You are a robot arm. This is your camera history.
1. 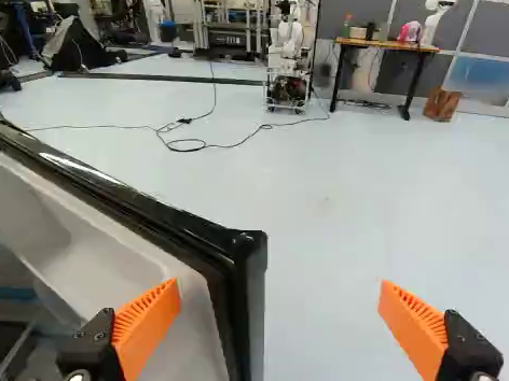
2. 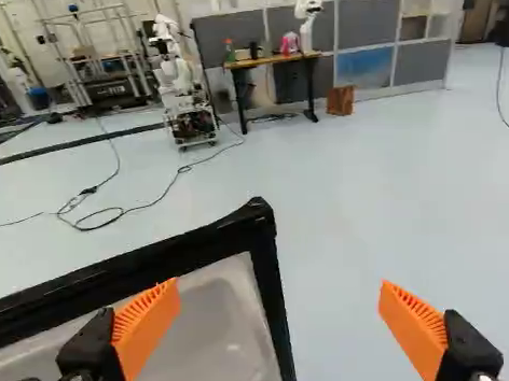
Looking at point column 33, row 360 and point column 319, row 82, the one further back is point column 319, row 82.
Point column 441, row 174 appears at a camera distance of 1.75 meters.
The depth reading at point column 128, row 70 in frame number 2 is 5.16 meters.
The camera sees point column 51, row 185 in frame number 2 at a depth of 2.67 meters.
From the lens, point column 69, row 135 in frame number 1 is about 2.47 meters away.
